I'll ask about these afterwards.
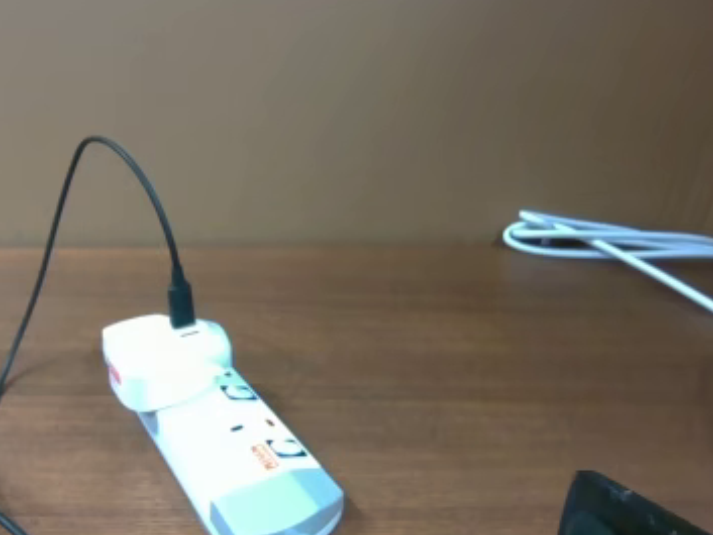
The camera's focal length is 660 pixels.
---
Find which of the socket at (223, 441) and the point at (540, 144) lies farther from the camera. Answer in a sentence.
Between the socket at (223, 441) and the point at (540, 144), the more distant from the lens is the point at (540, 144).
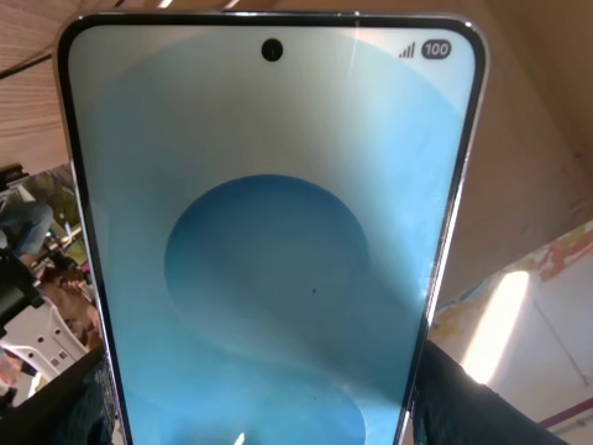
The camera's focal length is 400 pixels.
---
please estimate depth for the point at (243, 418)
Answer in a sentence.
The estimated depth of the point at (243, 418) from the camera is 9.4 centimeters.
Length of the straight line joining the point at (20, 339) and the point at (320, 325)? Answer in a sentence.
The straight-line distance between the point at (20, 339) and the point at (320, 325) is 45.1 centimeters.
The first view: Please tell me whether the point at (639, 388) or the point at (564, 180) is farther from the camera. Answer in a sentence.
Of the point at (639, 388) and the point at (564, 180), the camera is farther from the point at (564, 180).
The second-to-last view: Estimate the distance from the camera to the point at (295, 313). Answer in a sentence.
The camera is separated from the point at (295, 313) by 53.3 centimeters.
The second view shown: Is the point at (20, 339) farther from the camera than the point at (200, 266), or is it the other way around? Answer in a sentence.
As for the point at (20, 339) and the point at (200, 266), the farther away is the point at (20, 339).
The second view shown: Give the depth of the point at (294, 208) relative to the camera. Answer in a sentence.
Looking through the camera, the point at (294, 208) is about 7.6 centimeters away.
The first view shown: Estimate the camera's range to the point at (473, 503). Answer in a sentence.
The distance from the camera to the point at (473, 503) comes out to 36.5 centimeters.
